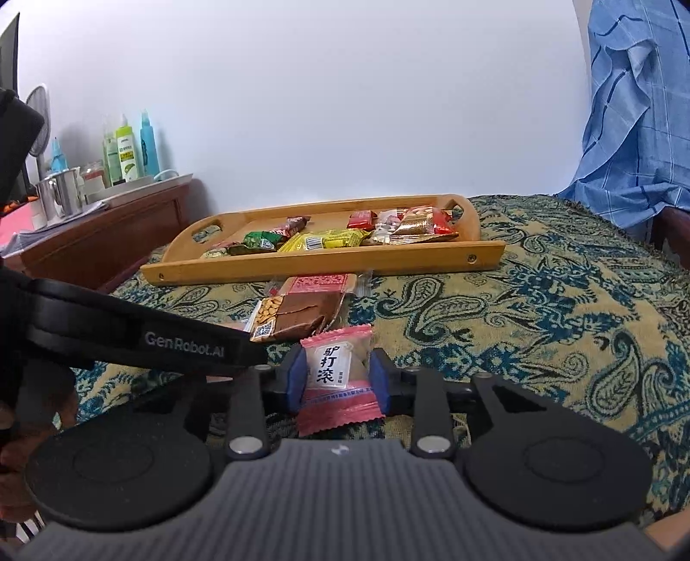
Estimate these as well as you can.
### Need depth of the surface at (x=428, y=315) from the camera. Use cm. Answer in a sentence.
I'd estimate 22.3 cm.

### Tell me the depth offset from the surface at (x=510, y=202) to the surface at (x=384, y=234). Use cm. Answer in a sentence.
Depth difference is -23.4 cm.

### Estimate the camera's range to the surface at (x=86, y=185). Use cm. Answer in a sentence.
The surface at (x=86, y=185) sits about 62.2 cm away.

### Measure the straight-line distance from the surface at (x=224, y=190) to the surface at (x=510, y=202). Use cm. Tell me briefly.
Best guess: 66.9 cm.

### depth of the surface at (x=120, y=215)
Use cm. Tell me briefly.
Depth: 48.1 cm.

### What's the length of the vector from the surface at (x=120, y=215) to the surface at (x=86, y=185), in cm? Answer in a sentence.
They're about 32.1 cm apart.

